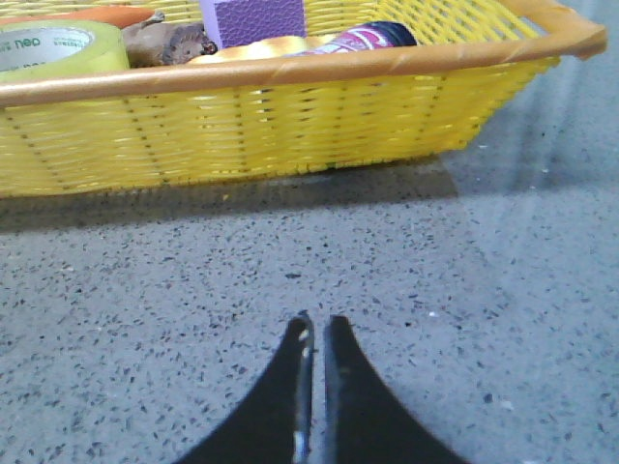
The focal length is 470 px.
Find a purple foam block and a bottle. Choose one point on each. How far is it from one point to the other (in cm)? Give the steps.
Purple foam block: pixel (235, 23), depth ≈ 30.6 cm
Bottle: pixel (377, 34), depth ≈ 24.8 cm
Gap in the image plane ≈ 8.9 cm
Depth gap = 30.6 − 24.8 = 5.8 cm
Straight-line distance = √(gap in the image plane² + depth gap²) = √(8.9² + 5.8²) = 10.6 cm
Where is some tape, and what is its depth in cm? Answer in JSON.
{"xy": [59, 47], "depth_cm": 29.6}
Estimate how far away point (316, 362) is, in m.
0.095
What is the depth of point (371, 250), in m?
0.202
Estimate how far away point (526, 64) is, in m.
0.184
